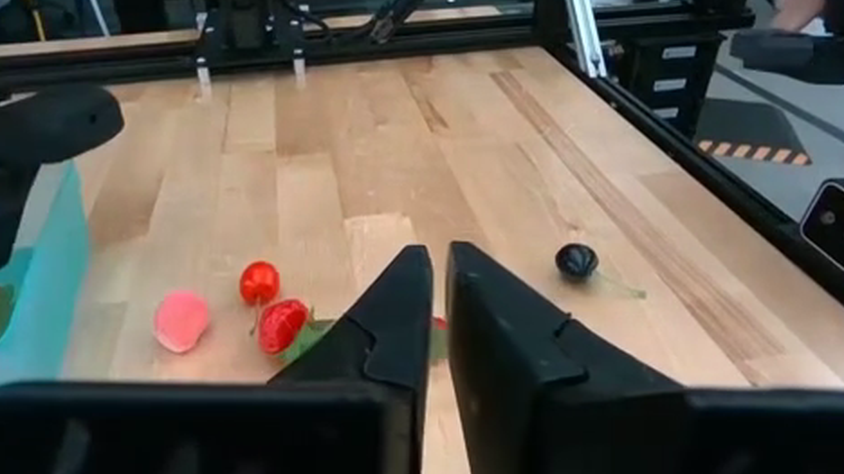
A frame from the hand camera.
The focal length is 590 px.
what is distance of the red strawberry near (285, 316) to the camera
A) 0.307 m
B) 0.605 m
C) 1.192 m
A
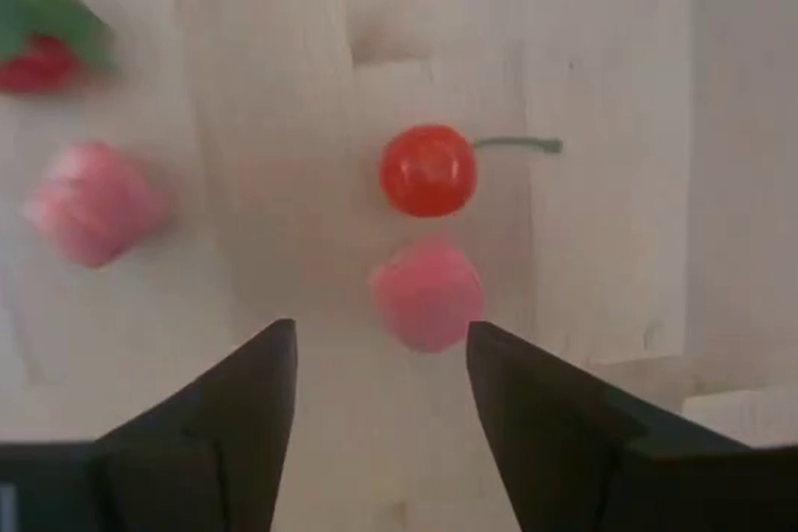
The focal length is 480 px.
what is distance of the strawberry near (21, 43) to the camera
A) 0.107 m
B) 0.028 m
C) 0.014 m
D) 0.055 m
A
